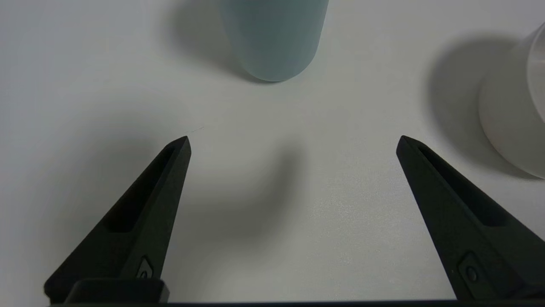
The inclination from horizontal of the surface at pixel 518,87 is 84 deg.
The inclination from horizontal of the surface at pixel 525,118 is 82 deg.
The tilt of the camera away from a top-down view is 12 deg.
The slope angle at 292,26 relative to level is 87 deg.
